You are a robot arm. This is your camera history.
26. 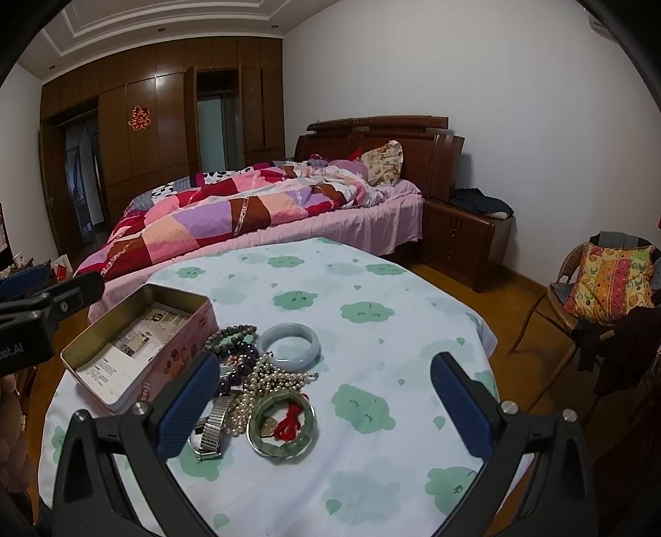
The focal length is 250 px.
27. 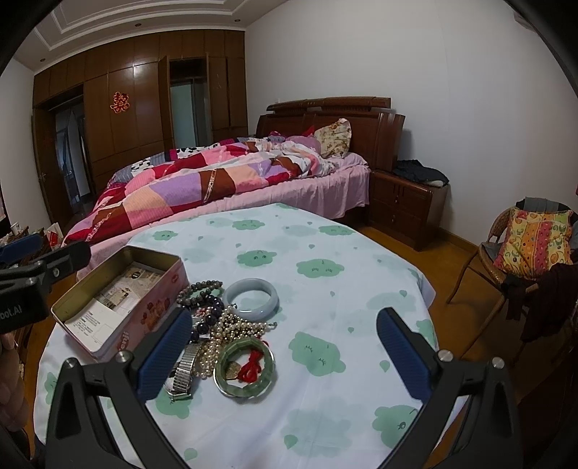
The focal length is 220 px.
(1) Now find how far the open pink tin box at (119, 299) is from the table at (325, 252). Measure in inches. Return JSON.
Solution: {"answer_in": 13.8}
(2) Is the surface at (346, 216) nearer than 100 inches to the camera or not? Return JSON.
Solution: {"answer": true}
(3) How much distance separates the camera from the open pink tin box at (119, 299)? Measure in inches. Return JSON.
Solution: {"answer_in": 10.9}
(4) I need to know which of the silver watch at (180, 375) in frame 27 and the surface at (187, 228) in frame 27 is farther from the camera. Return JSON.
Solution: {"answer": "surface at (187, 228) in frame 27"}
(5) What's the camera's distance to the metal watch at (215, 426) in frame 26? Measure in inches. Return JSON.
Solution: {"answer_in": 7.8}
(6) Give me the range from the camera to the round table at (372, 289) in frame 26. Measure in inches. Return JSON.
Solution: {"answer_in": 15.1}
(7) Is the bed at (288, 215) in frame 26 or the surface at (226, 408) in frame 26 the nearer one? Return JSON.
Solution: {"answer": "surface at (226, 408) in frame 26"}
